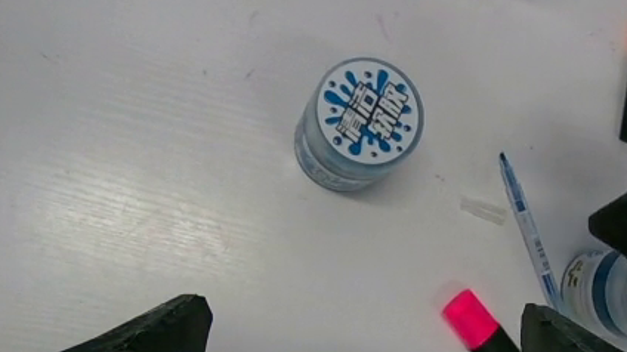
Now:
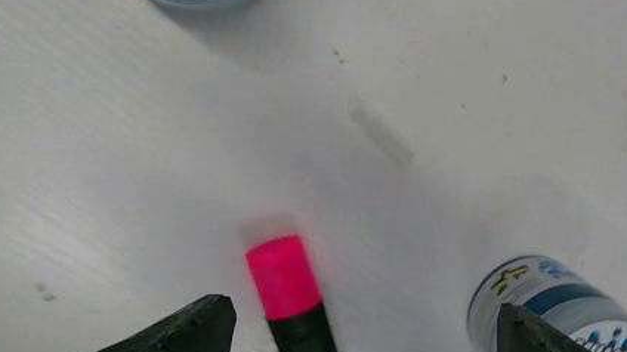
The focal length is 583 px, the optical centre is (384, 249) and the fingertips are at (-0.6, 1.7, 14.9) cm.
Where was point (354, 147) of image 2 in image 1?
[469, 224]
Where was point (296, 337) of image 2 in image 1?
out of view
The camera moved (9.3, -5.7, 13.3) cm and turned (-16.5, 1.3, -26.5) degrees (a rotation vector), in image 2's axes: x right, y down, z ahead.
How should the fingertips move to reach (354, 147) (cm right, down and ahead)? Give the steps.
Same point in image 1: (469, 224)
Lens distortion: small
With the camera's turn undone = (469, 224) rotated by (16.5, -1.3, 26.5) degrees = (501, 96)
Shift in x = 501 - 354 = 147 px
Pixels from centre = 501 - 384 = 117 px
Depth = (focal length * move right - pixels from centre * move ahead) / shift = (583 * 9.3 - 117 * 13.3) / 147 = (5421.9 - 1556.1) / 147 = 3865.8 / 147 = 26.3 cm
Right of the camera = (x - centre x) * depth / focal length = (354 - 384) * 26.3 / 583 = -1.4 cm
Down from the camera = (y - centre y) * depth / focal length = (147 - 249) * 26.3 / 583 = -4.6 cm
Offset = (right, down, depth) - fingertips = (-1.4, -4.6, 26.3) - (-0.6, 1.7, 14.9) = (-0.8, -6.3, 11.4) cm
Between the fingers? no
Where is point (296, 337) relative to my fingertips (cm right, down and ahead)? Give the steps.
Same point in image 1: out of view, so can't triangulate
Depth by eye: about 26.4 cm
Right of the camera = (x - centre x) * depth / focal length = (296 - 384) * 26.4 / 583 = -4.0 cm
Down from the camera = (y - centre y) * depth / focal length = (337 - 249) * 26.4 / 583 = 4.0 cm
Offset = (right, down, depth) - fingertips = (-4.0, 4.0, 26.4) - (-0.6, 1.7, 14.9) = (-3.4, 2.3, 11.5) cm
Between the fingers? no
